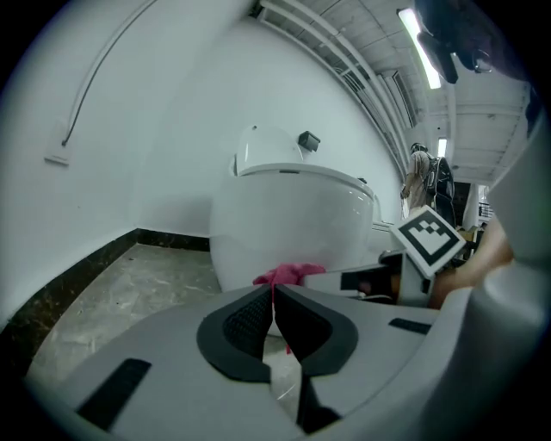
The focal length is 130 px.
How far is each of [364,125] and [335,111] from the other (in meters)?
0.899

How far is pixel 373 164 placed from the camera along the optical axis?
6.089ft

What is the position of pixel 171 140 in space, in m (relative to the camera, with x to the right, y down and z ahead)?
(-0.610, -0.487, 0.594)

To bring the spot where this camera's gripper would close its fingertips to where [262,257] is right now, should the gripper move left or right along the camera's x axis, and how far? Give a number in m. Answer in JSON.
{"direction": "left", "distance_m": 0.028}

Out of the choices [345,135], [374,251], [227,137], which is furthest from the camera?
[345,135]

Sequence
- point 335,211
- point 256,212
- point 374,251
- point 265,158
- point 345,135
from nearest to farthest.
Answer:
point 335,211 → point 256,212 → point 265,158 → point 374,251 → point 345,135

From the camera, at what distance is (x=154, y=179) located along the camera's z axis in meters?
0.588

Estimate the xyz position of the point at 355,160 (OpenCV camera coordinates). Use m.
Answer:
(1.132, -0.839, 1.528)

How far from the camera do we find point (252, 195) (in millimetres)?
256

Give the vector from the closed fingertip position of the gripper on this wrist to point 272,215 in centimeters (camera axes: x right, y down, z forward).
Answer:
(-0.9, -6.3, 11.7)

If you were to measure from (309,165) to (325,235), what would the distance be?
117 mm

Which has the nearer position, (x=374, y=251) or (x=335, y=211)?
(x=335, y=211)

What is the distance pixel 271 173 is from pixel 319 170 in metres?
0.086

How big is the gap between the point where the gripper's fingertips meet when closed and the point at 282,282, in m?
0.044

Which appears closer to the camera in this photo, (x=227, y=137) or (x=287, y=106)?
(x=227, y=137)

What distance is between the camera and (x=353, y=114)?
143.6cm

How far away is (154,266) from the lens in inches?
17.90

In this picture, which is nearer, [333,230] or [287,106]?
[333,230]

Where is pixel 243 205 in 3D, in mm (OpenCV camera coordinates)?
(-63, -34, 272)

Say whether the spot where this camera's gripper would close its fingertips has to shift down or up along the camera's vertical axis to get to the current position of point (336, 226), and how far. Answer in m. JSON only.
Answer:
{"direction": "up", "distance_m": 0.046}

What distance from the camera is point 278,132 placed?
627mm

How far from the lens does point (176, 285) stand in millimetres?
399

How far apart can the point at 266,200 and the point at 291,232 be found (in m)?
0.073

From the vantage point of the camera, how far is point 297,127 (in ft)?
3.312

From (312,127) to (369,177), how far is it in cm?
143.1

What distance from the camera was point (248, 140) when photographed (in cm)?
52.9

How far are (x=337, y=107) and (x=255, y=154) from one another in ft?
5.321
